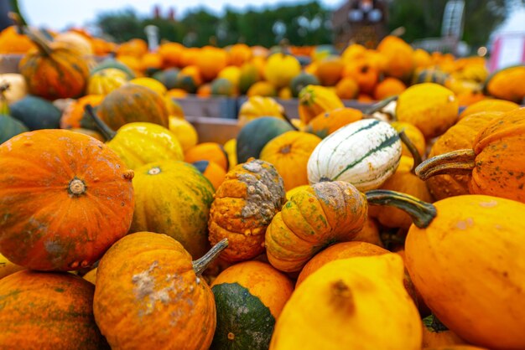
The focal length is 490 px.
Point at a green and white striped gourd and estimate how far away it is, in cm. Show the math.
Location: (357, 155)
Opposite edges: (308, 168), (400, 142)
Apparent span = sqrt((400 - 308)^2 + (168 - 142)^2) = 96 px
Actual span ≈ 10.3 cm
Distance = focal length * actual span / apparent span = 490 * 10.3 / 96 = 52.6 cm
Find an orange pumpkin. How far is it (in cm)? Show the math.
Location: (246, 208)
Opposite edges: (226, 260), (262, 161)
Apparent span = sqrt((262 - 226)^2 + (260 - 161)^2) = 105 px
Actual span ≈ 10.2 cm
Distance = focal length * actual span / apparent span = 490 * 10.2 / 105 = 47.6 cm
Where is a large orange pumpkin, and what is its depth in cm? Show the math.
Location: (54, 69)
Opposite edges: (27, 53), (85, 88)
Apparent span = sqrt((85 - 27)^2 + (88 - 53)^2) = 68 px
Actual span ≈ 12.2 cm
Distance = focal length * actual span / apparent span = 490 * 12.2 / 68 = 87.9 cm
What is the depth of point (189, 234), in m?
0.491
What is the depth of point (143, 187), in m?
0.492
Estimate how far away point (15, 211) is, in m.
0.371
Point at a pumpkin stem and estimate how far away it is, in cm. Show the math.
Location: (404, 204)
Opposite edges: (366, 192), (434, 217)
Apparent span = sqrt((434 - 366)^2 + (217 - 192)^2) = 72 px
Actual span ≈ 5.6 cm
Distance = focal length * actual span / apparent span = 490 * 5.6 / 72 = 38.1 cm
